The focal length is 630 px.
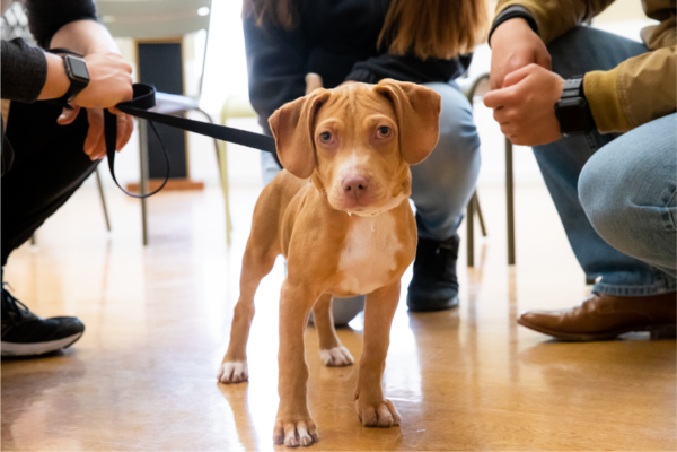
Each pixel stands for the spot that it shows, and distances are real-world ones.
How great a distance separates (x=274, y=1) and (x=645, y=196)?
1.31 meters

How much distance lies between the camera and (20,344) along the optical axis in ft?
5.15

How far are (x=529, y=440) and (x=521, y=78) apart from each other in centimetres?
73

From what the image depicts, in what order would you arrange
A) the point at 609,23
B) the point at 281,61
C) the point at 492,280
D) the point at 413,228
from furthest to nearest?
the point at 609,23, the point at 492,280, the point at 281,61, the point at 413,228

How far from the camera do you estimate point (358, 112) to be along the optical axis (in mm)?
990

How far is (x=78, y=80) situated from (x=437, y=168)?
103 centimetres

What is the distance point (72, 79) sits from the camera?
4.48ft

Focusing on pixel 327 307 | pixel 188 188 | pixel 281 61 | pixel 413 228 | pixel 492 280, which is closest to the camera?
pixel 413 228

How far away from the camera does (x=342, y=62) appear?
201 cm

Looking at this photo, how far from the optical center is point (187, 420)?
1.16 meters

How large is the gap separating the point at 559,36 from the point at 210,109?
499 cm

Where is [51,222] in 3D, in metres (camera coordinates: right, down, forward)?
(-2.33, -0.03, 5.14)

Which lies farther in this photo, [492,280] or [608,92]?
[492,280]

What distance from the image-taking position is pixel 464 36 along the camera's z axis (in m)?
1.96

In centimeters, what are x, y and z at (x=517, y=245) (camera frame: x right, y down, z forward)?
(90, 10, 319)

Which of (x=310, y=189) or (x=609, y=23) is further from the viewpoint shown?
(x=609, y=23)

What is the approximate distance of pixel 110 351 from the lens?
1639 millimetres

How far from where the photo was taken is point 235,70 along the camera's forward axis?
5754 millimetres

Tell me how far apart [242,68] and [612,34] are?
443cm

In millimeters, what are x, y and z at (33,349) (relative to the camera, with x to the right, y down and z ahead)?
(-764, 309, 1584)

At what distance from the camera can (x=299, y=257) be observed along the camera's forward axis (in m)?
1.08

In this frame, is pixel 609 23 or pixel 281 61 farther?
pixel 609 23

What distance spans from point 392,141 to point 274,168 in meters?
1.04
